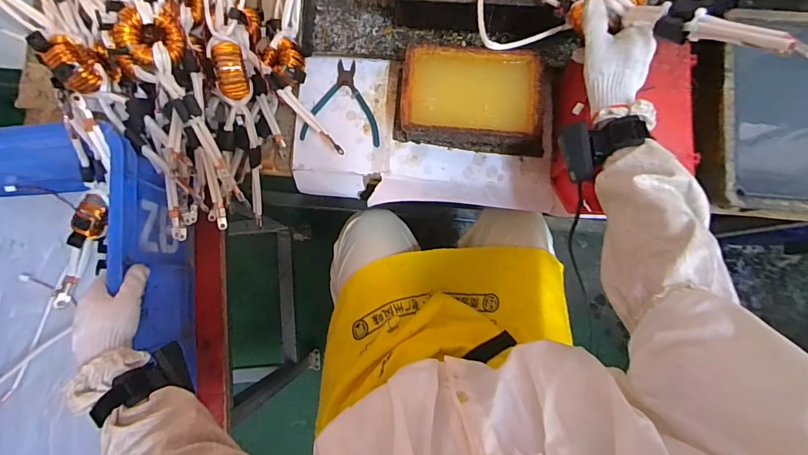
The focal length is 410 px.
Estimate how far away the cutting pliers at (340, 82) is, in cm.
65.0
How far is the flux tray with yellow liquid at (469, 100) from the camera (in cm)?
61.8
